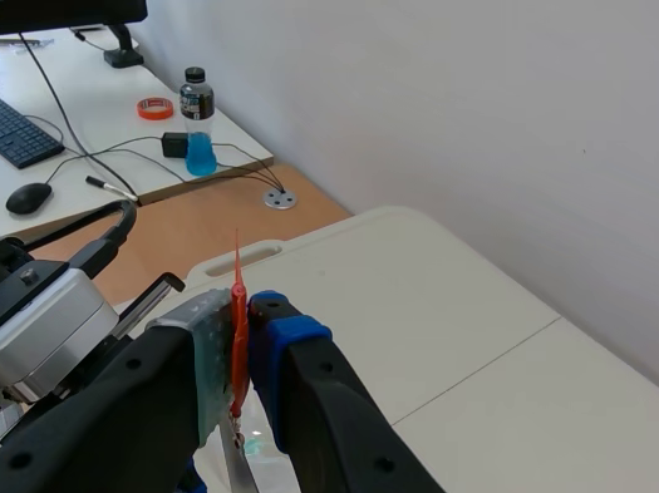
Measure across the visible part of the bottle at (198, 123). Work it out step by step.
Actual span ≈ 23.6 cm
Edges: (195, 66), (202, 174)
Span in pixels = √((202 - 195)² + (174 - 66)²) = 108 px
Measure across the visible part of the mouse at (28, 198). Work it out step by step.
Actual span ≈ 9.6 cm
Edges: (7, 209), (50, 188)
Span in pixels = √((50 - 7)² + (209 - 188)²) = 48 px
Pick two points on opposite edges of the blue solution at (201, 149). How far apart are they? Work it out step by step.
Actual span ≈ 9.7 cm
Edges: (201, 132), (201, 176)
Span in pixels = 176 - 132 = 44 px
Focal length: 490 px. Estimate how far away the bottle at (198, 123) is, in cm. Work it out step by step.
Depth = focal length · actual span / span in pixels = 490 · 23.6 / 108 = 107.1 cm
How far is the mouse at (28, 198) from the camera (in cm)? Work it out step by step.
Depth = focal length · actual span / span in pixels = 490 · 9.6 / 48 = 98.0 cm
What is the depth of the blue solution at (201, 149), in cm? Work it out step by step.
Depth = focal length · actual span / span in pixels = 490 · 9.7 / 44 = 108.0 cm
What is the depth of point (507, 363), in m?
0.522
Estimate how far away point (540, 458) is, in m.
0.446
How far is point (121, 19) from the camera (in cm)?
132.2
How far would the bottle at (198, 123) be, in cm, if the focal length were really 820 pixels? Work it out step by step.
Depth = focal length · actual span / span in pixels = 820 · 23.6 / 108 = 179.2 cm
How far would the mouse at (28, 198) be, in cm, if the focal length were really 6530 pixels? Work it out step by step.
Depth = focal length · actual span / span in pixels = 6530 · 9.6 / 48 = 1306.0 cm
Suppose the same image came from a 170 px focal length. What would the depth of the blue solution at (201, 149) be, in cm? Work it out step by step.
Depth = focal length · actual span / span in pixels = 170 · 9.7 / 44 = 37.5 cm
